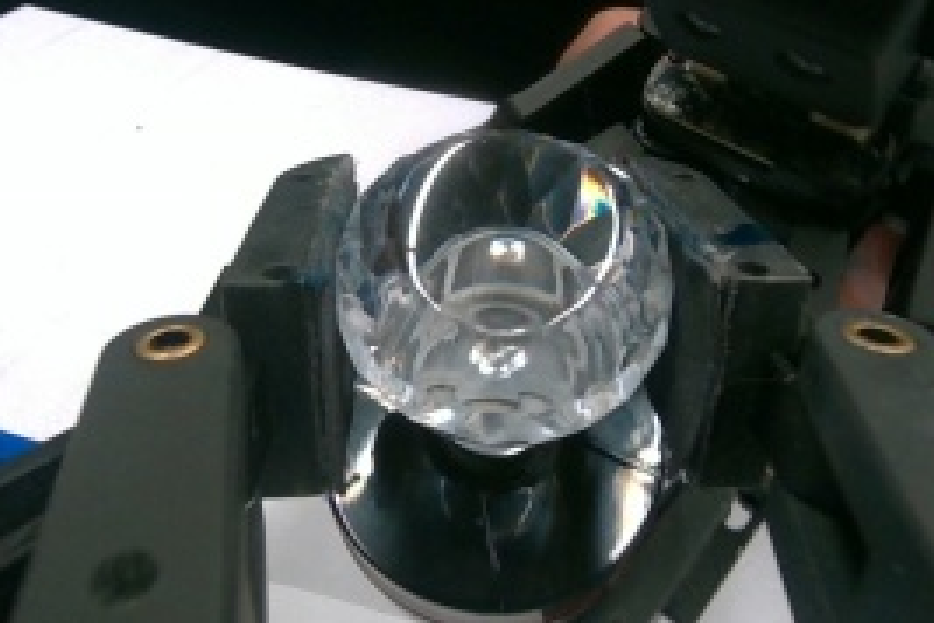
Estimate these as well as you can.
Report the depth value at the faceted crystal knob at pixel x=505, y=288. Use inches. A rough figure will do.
4 in
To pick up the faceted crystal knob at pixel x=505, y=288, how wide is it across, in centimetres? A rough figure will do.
4 cm
